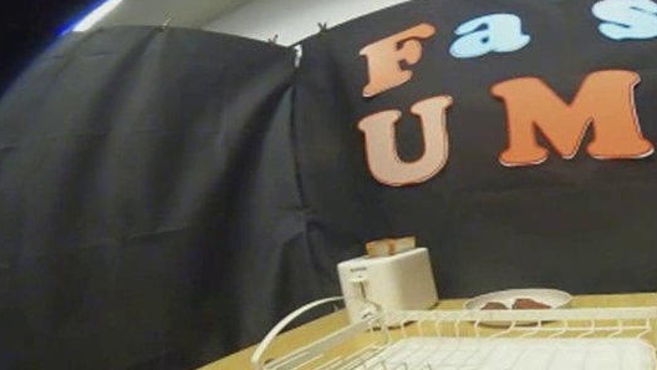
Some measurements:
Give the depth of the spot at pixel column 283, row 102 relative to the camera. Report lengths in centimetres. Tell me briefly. Approximately 132.3 cm.
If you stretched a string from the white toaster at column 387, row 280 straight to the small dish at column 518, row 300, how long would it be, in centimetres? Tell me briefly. Just about 26.4 cm.
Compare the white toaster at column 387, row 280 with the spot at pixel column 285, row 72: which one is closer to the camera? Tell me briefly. The white toaster at column 387, row 280.
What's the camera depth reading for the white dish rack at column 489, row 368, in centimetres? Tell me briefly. Roughly 41.9 cm.
